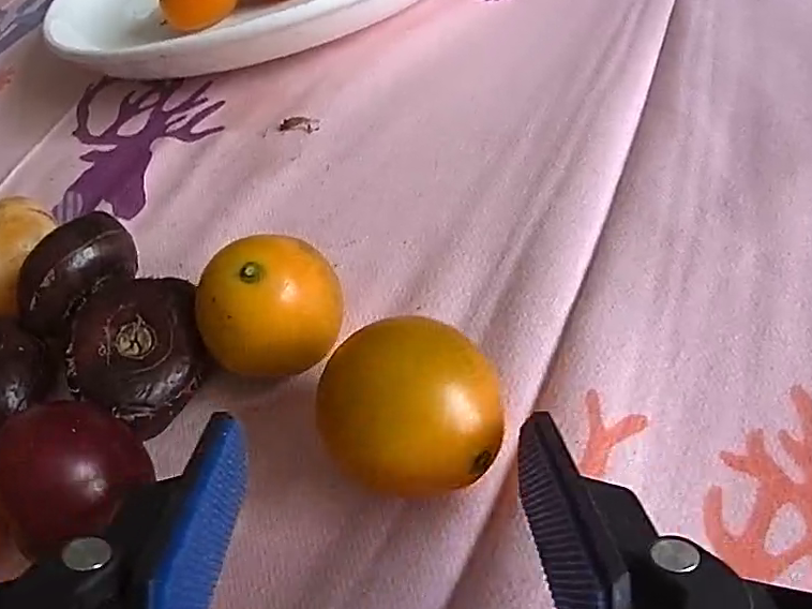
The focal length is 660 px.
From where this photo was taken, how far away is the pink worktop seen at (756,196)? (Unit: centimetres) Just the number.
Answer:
16.9
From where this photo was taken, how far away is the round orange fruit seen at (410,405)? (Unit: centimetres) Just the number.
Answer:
11.2
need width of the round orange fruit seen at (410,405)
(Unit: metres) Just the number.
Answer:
0.035
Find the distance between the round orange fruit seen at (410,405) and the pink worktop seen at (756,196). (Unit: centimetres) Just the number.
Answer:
12.5
